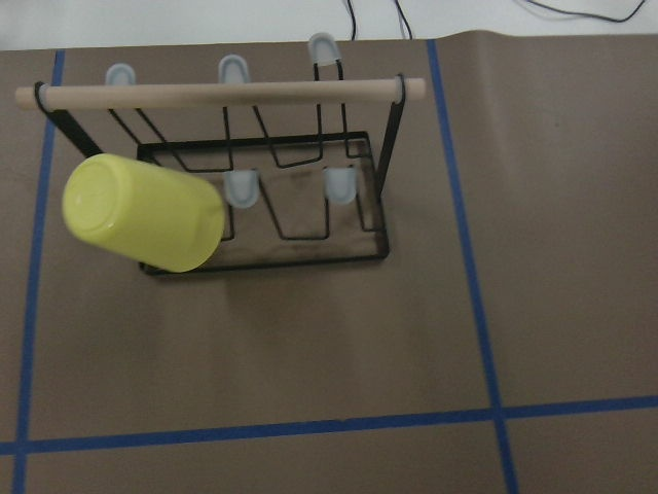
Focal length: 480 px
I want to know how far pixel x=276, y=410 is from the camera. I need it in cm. 41.5 cm
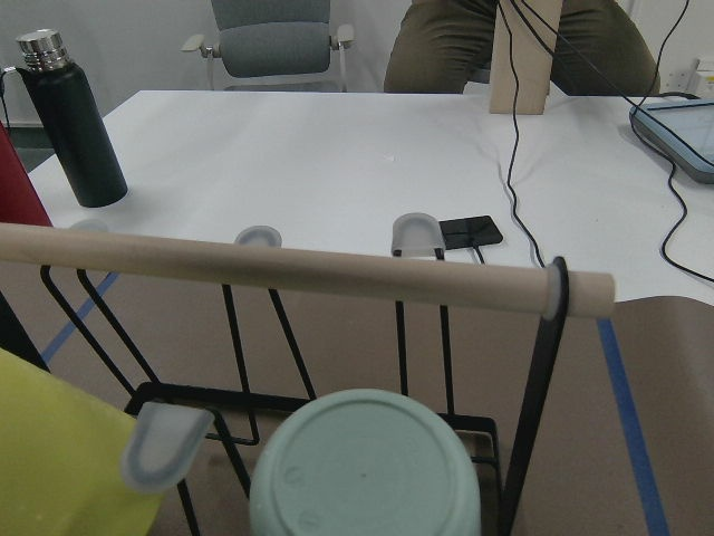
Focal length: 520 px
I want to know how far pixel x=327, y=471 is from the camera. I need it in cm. 13.3 cm
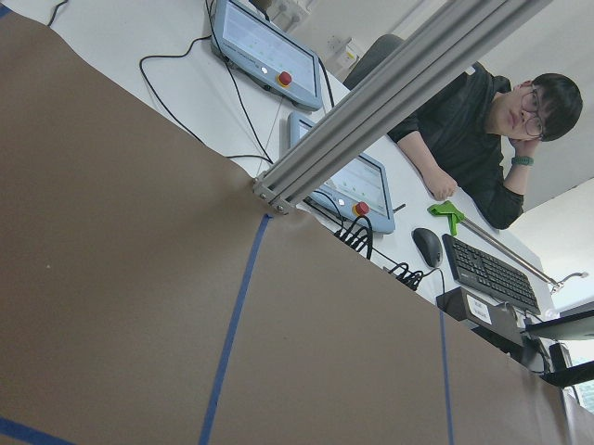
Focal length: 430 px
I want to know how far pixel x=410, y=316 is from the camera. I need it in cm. 73.0 cm
